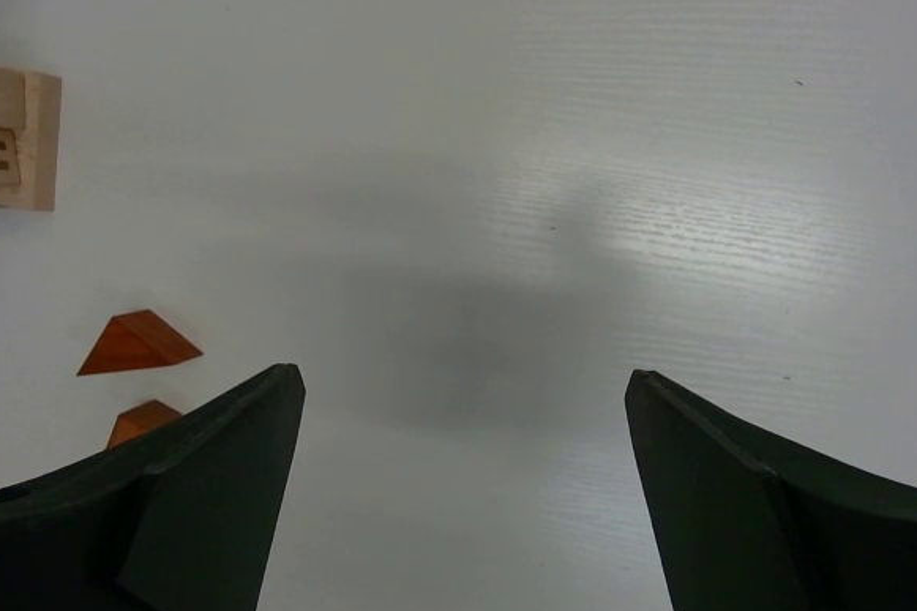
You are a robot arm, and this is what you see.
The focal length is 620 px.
Along the camera's axes (x right, y down, z forward), how many centimeters is the wedge from the gripper's fingertips in x, in y, and in z? Make each value positive if it lies on that axis's positive side of the fingertips.
=> [-16.8, 0.4, 16.9]
What would the camera-frame (x right, y down, z forward) coordinates of the tower be, in centimeters, if you shifted the origin to the gripper's fingertips?
=> [-24.4, -10.6, 17.4]
